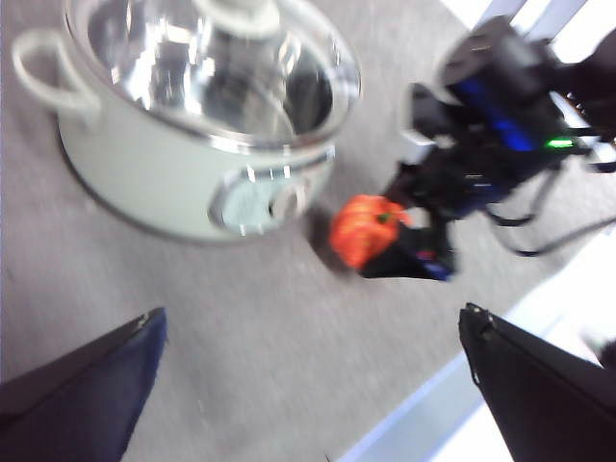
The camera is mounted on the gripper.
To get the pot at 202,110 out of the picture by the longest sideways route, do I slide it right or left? right
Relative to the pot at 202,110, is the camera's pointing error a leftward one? no
